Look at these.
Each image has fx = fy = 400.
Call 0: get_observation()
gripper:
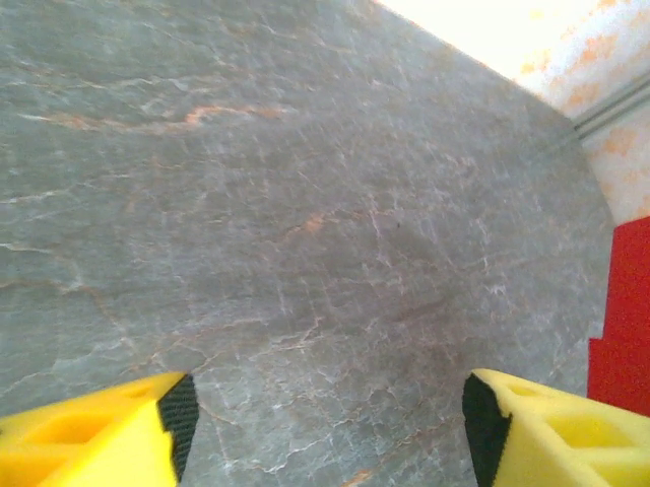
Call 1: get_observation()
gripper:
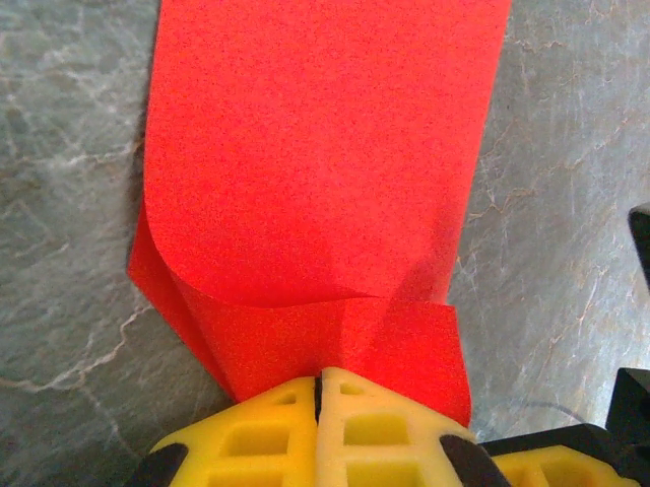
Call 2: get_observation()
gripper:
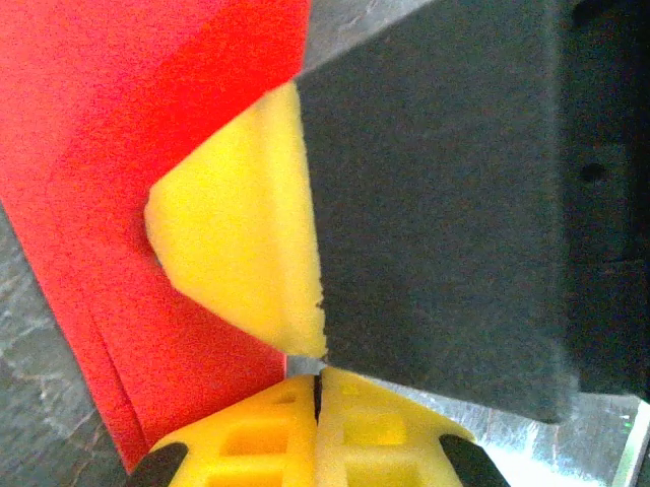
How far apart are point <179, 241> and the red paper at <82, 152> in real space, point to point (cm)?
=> I get 2.5 cm.
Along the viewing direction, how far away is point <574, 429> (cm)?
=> 19.5 cm from the camera.
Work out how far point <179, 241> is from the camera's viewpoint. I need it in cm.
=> Approximately 6.3 cm.
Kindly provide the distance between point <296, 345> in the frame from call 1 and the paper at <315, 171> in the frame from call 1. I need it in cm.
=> Roughly 3.8 cm.
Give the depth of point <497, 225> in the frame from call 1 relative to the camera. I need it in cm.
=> Point <497, 225> in the frame from call 1 sits about 14.8 cm away.
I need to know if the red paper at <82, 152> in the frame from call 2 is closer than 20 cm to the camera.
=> yes
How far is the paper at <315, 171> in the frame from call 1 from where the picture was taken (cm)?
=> Its depth is about 8.6 cm.
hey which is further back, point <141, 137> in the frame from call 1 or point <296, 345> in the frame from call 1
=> Probably point <296, 345> in the frame from call 1.
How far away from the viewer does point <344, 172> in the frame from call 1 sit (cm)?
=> The depth is 9.2 cm.
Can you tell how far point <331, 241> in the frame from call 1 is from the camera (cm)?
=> Estimated at 9.2 cm.
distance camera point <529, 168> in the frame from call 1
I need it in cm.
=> Depth: 16.1 cm.
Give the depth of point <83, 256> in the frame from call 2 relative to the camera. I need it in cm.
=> 6.8 cm or so.
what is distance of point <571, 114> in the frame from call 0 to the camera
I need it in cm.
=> Close to 73.3 cm.
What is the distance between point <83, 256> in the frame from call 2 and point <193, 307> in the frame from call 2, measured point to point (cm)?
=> 2.2 cm
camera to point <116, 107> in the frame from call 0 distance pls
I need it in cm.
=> 25.3 cm.
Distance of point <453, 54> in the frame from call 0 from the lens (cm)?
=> Depth: 56.0 cm.
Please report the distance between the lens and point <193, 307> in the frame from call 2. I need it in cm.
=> About 7.9 cm.
